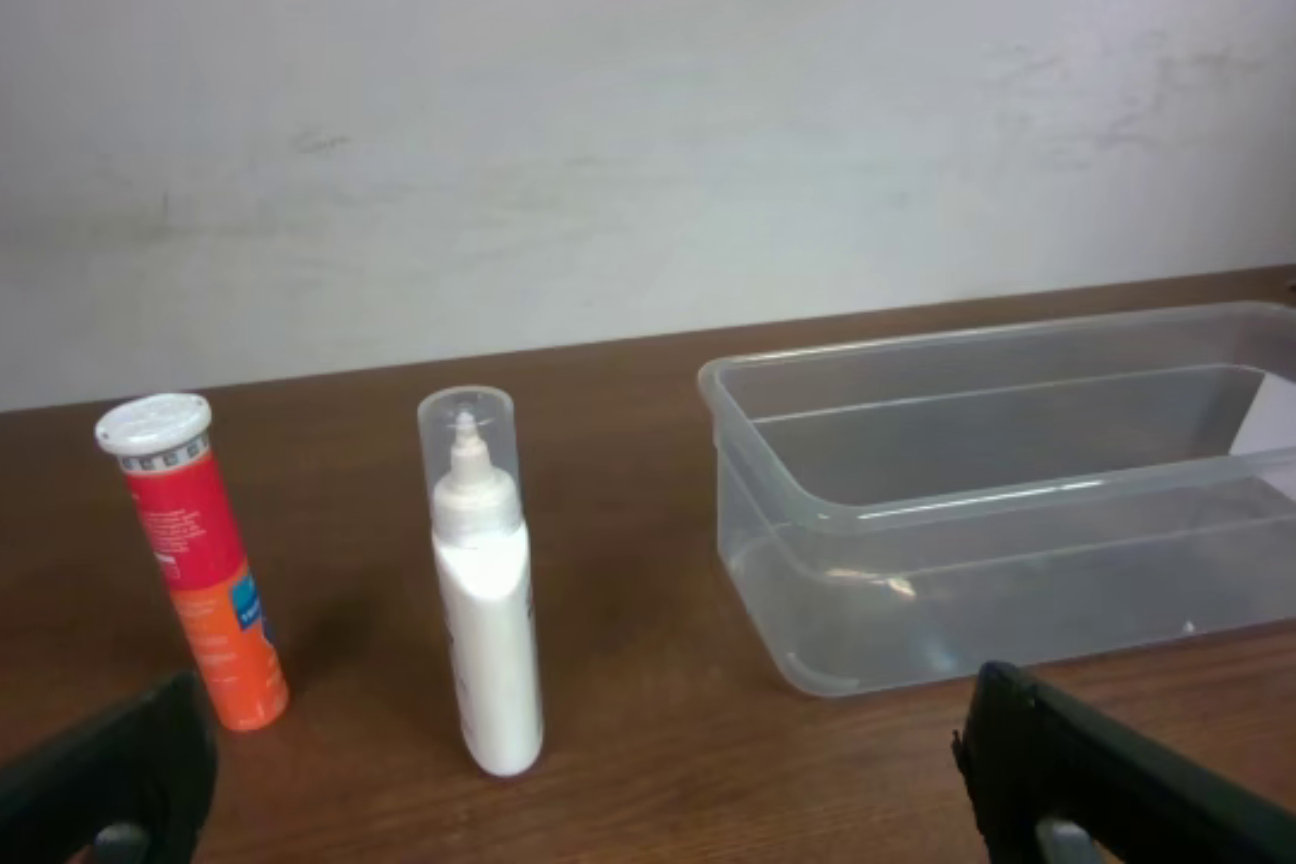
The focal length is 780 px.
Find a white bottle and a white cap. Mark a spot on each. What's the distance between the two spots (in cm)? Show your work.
White bottle: pixel (478, 512), depth ≈ 23.9 cm
White cap: pixel (152, 423), depth ≈ 25.0 cm
Difference in the image plane ≈ 11.1 cm
Depth difference = 25.0 − 23.9 = 1.1 cm
Total distance = √(difference in the image plane² + depth difference²) = √(11.1² + 1.1²) = 11.2 cm
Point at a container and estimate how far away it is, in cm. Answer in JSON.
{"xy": [1054, 490], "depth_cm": 26.8}
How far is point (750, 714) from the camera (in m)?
0.31
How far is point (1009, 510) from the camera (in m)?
0.27
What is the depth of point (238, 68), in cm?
50.6
